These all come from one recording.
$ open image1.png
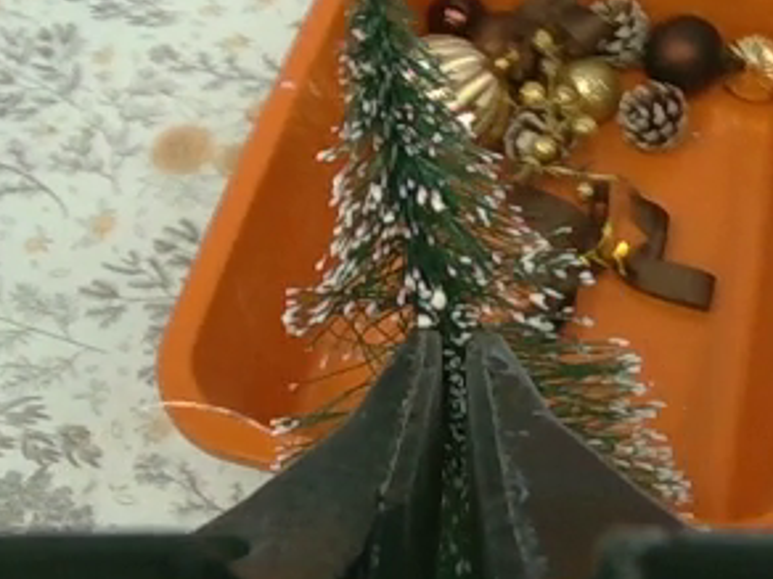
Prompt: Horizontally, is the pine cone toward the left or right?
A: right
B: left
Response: A

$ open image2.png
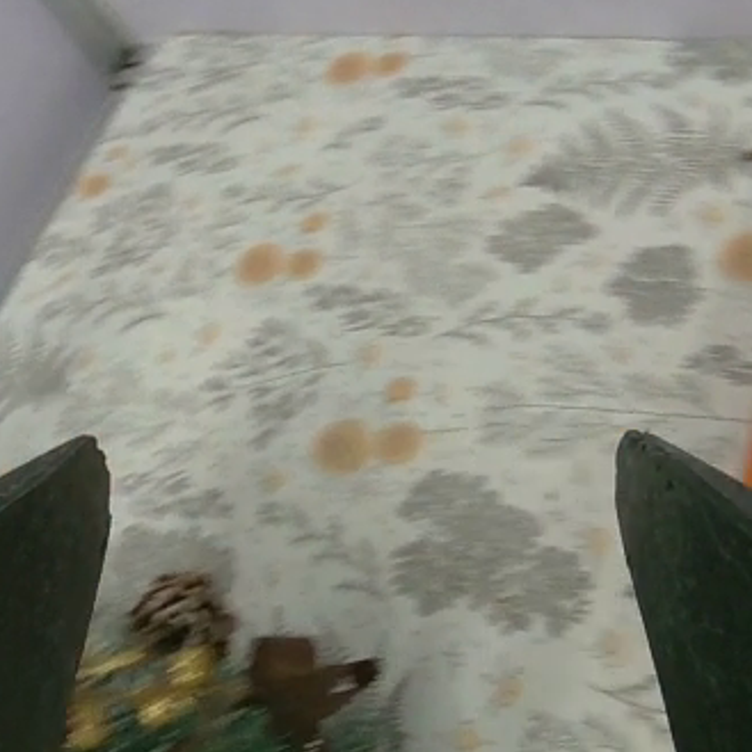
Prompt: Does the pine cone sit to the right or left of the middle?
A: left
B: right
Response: A

